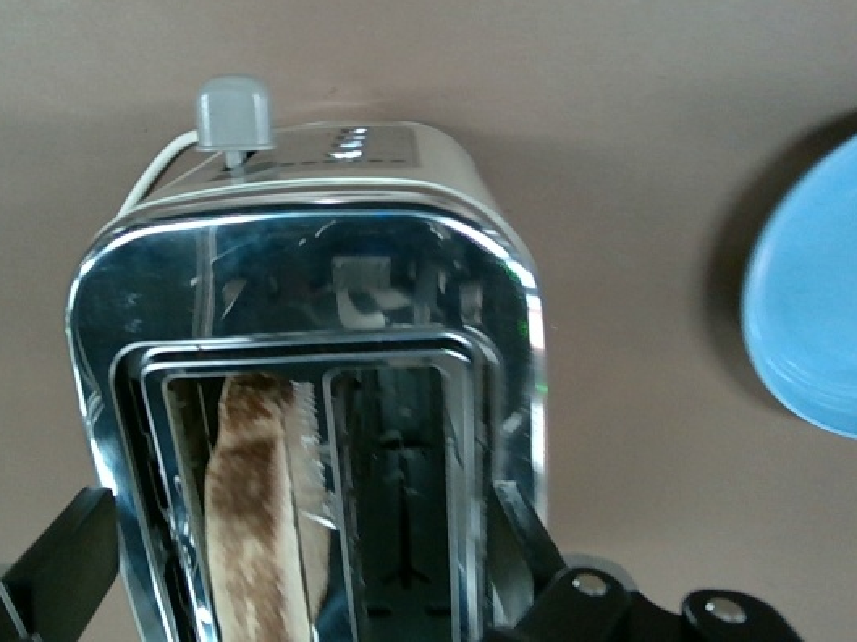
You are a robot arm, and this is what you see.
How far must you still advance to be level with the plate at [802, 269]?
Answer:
18.7 cm
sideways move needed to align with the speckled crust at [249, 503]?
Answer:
1.6 cm to the left
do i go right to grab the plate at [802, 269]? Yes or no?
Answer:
Yes
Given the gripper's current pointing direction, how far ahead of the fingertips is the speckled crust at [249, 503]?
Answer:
0.6 cm
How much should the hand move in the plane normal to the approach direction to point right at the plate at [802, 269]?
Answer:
26.4 cm to the right / 4.1 cm up
